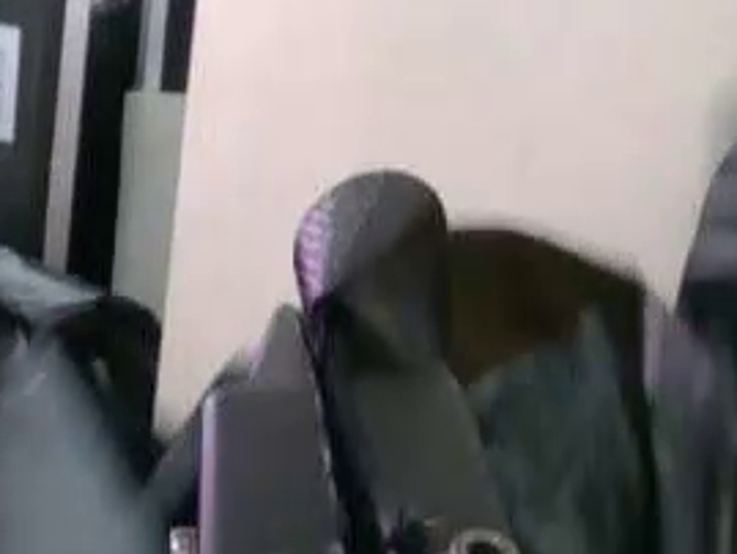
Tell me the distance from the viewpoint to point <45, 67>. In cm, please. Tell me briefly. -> From the lens, point <45, 67> is about 106.6 centimetres away.
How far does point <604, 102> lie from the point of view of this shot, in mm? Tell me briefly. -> Looking through the camera, point <604, 102> is about 436 millimetres away.
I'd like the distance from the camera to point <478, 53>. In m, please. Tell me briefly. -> Seen from the camera, point <478, 53> lies at a depth of 0.495 metres.
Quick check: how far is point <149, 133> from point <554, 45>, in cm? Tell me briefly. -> Measured point to point, point <149, 133> and point <554, 45> are 67.1 centimetres apart.
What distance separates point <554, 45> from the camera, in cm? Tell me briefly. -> The range from the camera to point <554, 45> is 45.8 centimetres.
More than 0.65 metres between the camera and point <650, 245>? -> no
